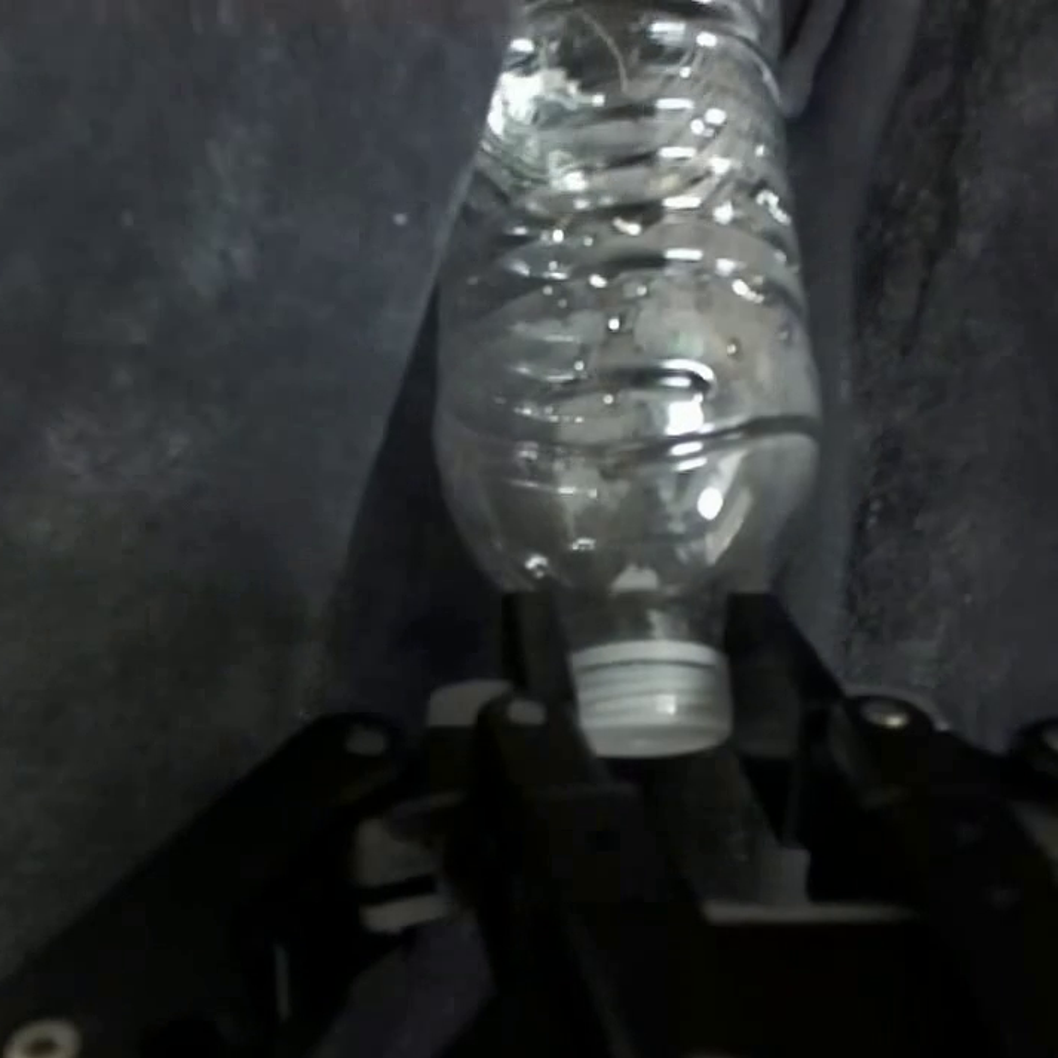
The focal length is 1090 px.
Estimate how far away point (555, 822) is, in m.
0.097
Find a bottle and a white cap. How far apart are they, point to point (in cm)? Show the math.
Bottle: at (625, 361), depth ≈ 16.3 cm
White cap: at (650, 684), depth ≈ 15.5 cm
Offset across the image ≈ 4.8 cm
Depth offset = 16.3 - 15.5 = 0.8 cm
Total distance = √(offset across the image² + depth offset²) = √(4.8² + 0.8²) = 4.9 cm
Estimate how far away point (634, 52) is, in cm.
17.6
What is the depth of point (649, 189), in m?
0.171
